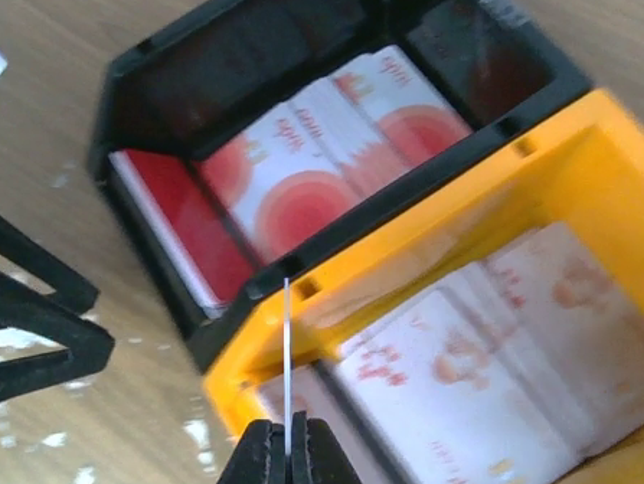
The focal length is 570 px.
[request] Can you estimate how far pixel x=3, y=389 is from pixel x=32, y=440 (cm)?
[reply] About 9.8 centimetres.
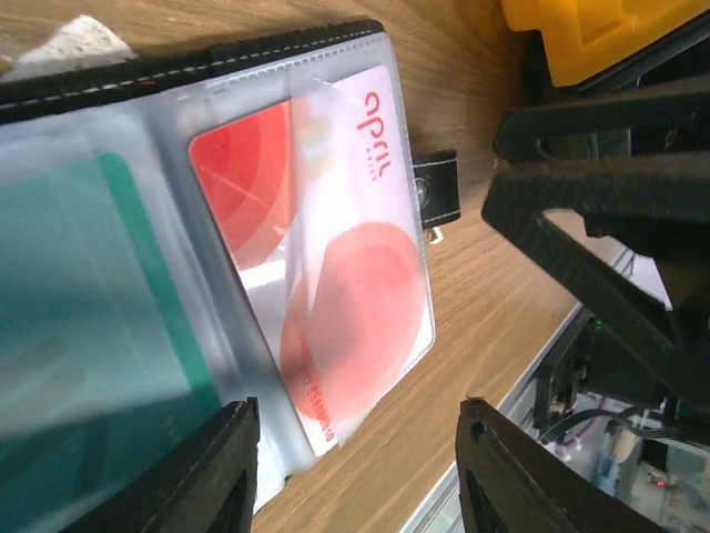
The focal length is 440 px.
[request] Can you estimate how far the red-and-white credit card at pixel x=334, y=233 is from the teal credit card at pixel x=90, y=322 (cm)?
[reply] About 5.2 centimetres.
